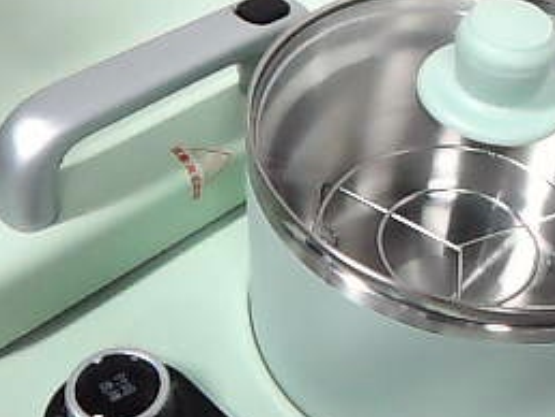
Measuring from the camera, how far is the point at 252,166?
0.306 meters

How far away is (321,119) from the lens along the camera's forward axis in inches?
13.84

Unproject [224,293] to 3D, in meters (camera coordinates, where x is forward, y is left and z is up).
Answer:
(0.379, 0.020, -0.033)

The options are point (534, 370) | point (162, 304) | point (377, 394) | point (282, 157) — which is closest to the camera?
point (534, 370)

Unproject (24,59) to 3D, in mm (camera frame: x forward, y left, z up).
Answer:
(418, 100, 60)

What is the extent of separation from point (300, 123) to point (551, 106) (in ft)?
0.302

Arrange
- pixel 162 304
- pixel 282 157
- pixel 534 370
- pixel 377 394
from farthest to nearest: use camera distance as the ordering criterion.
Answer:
pixel 162 304 → pixel 282 157 → pixel 377 394 → pixel 534 370

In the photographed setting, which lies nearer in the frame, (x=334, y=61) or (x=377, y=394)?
(x=377, y=394)

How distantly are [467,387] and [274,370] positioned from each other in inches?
3.34

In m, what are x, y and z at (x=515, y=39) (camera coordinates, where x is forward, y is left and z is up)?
(0.280, -0.069, 0.050)

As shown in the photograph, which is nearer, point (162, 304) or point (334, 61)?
point (334, 61)

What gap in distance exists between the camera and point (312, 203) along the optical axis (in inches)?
14.00

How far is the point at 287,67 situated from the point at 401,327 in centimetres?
10.5

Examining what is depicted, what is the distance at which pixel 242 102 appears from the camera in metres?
0.393

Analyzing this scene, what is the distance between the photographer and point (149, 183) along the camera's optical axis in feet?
1.227

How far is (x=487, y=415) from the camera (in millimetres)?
298

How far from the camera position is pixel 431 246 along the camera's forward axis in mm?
355

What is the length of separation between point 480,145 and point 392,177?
3.7 cm

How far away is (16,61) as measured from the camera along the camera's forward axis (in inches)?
16.40

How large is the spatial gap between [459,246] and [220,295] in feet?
0.309

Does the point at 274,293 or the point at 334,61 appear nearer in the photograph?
the point at 274,293

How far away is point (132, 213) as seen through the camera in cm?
36.7

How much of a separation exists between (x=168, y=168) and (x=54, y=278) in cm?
5.9
